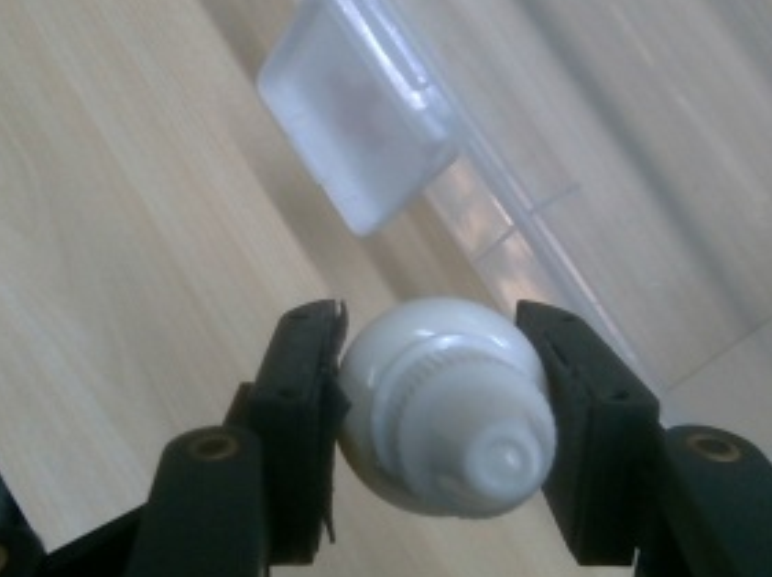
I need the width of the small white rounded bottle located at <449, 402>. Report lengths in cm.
2.7 cm
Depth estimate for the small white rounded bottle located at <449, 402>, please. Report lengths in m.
0.071 m
